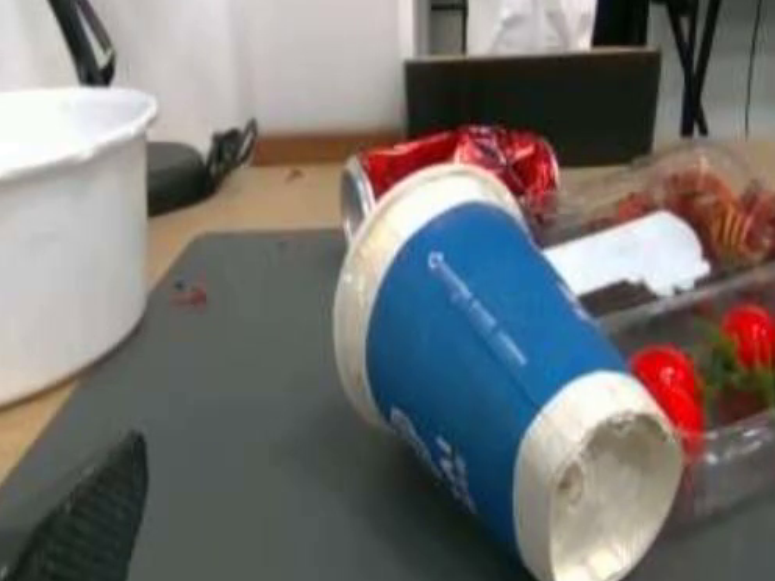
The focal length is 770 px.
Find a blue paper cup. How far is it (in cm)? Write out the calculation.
Position in the image: (469, 352)
Edge pixels: (414, 450), (595, 325)
Span in pixels = √((595 - 414)² + (450 - 325)²) = 220 px
Physical span ≈ 6.8 cm
Distance = focal length × physical span / span in pixels = 770 × 6.8 / 220 = 23.8 cm
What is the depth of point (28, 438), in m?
0.34
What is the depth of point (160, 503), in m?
0.30
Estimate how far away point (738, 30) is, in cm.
255.4
